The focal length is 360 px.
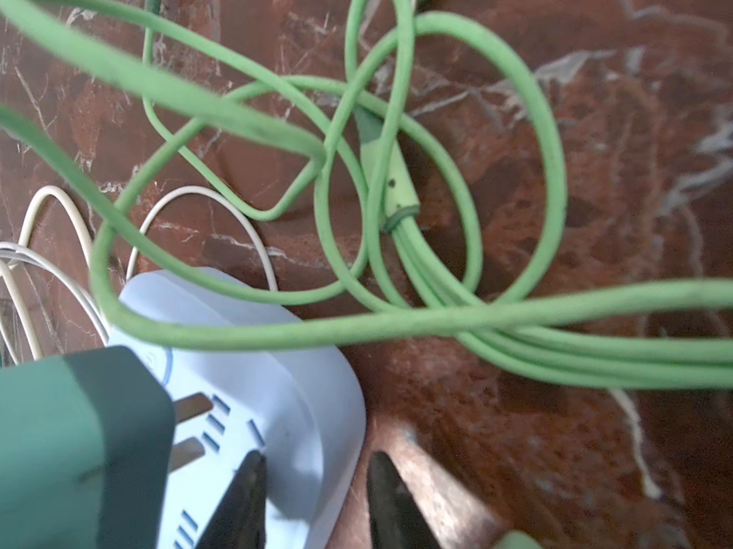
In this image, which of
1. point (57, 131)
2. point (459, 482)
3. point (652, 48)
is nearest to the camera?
point (652, 48)

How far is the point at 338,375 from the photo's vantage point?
4.13 inches

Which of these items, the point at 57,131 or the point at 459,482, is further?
the point at 57,131

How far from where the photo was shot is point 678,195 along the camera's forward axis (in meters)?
0.081

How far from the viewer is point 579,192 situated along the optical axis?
8.8 centimetres

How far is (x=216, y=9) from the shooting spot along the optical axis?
139 mm

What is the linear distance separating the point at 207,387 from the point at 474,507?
7.9 centimetres

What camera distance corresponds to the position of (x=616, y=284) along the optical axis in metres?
0.086

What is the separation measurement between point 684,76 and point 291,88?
0.090m

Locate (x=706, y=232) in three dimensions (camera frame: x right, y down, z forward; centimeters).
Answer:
(6.4, -0.8, 7.9)

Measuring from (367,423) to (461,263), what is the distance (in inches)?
2.17

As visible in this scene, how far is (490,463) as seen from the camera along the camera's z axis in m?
0.100

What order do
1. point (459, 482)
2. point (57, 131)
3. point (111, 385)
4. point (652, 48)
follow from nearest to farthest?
point (111, 385) < point (652, 48) < point (459, 482) < point (57, 131)

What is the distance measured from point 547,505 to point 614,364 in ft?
0.121

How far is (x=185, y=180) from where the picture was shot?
0.154 m

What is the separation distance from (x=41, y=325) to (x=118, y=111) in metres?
0.180

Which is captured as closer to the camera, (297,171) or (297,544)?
(297,544)

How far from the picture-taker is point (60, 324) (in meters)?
0.230

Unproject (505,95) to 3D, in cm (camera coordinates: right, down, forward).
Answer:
(3.3, -4.2, 9.3)

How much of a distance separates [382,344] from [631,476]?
0.199 feet

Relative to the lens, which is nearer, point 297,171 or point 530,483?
point 530,483

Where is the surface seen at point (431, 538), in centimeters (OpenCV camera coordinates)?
(1.1, 4.4, 6.8)

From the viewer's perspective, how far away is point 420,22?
92 mm
